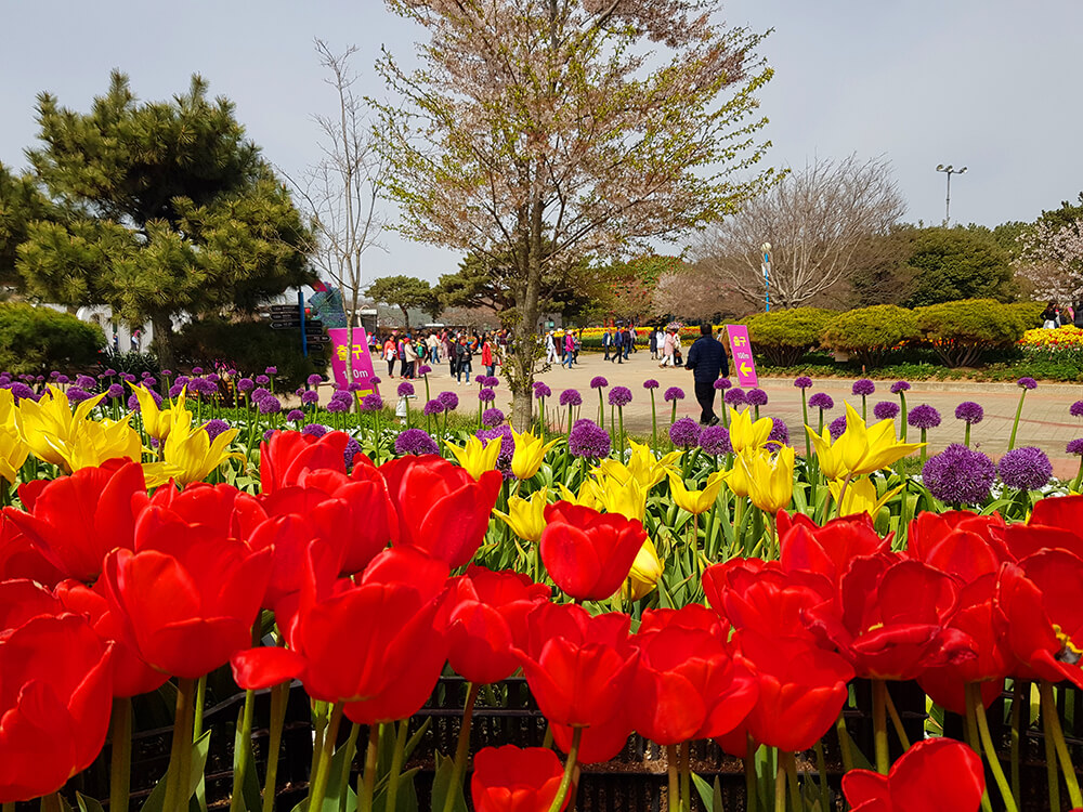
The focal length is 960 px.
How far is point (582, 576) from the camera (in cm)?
91.5
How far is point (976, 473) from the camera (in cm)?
136.7
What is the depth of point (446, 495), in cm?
88.9
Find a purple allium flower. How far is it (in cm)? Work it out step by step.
Pixel: (958, 475)
Opposite edges: (922, 472), (995, 477)
Apparent span = sqrt((995 - 922)**2 + (477 - 472)**2) = 73 px
Physical span ~ 10.5 cm
Distance from the camera = focal length * physical span / apparent span = 960 * 10.5 / 73 = 138.1 cm
